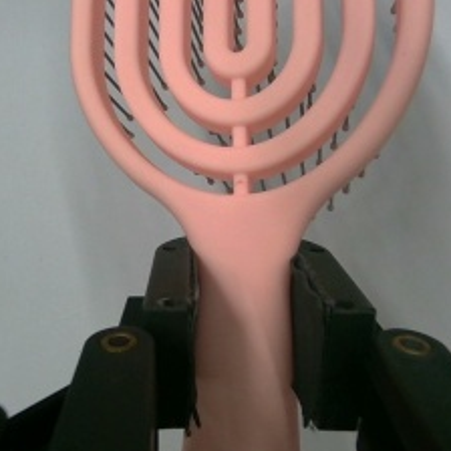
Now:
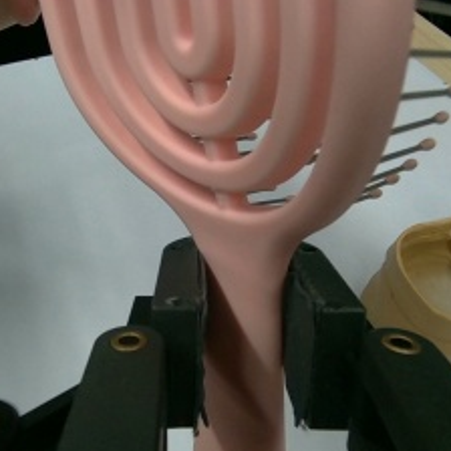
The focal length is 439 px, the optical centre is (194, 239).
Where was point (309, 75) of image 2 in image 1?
moved
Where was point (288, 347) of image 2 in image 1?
on the gripper
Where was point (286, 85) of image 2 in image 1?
moved
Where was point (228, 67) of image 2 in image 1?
moved
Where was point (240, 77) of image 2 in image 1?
moved
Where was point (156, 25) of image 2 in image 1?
moved
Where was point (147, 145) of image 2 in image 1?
moved
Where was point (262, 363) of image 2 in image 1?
moved
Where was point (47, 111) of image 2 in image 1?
out of view
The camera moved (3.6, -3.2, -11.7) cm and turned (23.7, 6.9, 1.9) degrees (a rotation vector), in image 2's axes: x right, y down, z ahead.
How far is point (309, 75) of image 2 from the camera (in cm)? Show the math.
Same point in image 1: it moved, so can't triangulate
Depth by eye ≈ 5.5 cm
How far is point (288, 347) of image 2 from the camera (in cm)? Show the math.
Same point in image 1: it moves with the camera, so can't triangulate
Depth by eye ≈ 8.6 cm
